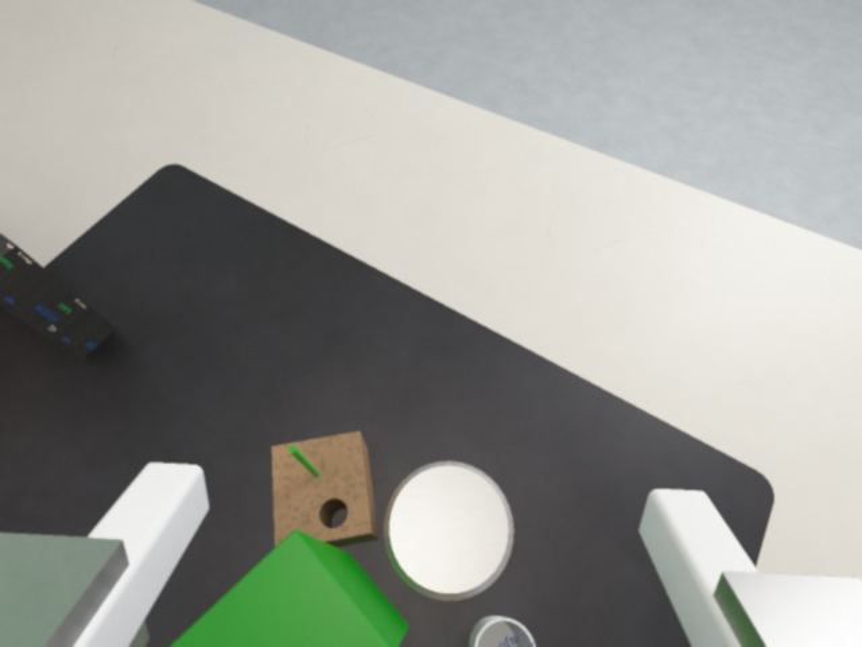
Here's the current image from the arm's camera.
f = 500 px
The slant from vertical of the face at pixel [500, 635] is 90 degrees.
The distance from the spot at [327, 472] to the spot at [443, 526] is 8.3 cm.
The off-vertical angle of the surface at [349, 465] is 90 degrees.
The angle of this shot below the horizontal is 62 degrees.
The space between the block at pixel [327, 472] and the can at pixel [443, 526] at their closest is 0.6 cm.
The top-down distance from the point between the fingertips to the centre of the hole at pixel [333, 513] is 6.4 cm.
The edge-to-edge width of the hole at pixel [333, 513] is 1.8 cm.
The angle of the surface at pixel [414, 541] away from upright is 90 degrees.
